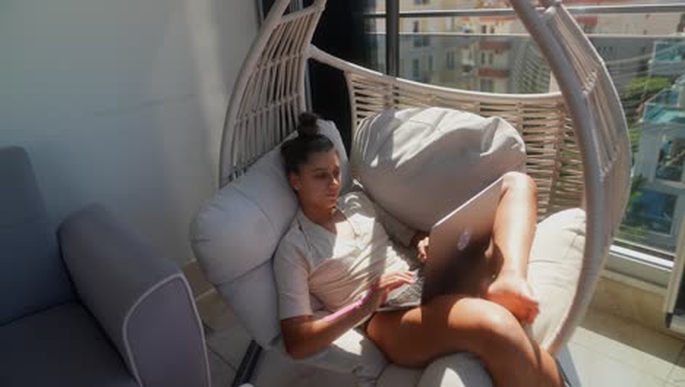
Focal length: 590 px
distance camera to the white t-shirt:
1.68 meters.
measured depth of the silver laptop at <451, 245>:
1.44 meters.
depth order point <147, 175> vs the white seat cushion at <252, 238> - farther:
Point <147, 175>.
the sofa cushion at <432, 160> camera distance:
1.81 meters.
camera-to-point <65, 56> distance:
1.90 meters.
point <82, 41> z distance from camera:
1.94 meters.
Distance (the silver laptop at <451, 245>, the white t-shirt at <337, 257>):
0.37 meters.
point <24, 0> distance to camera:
1.79 meters.
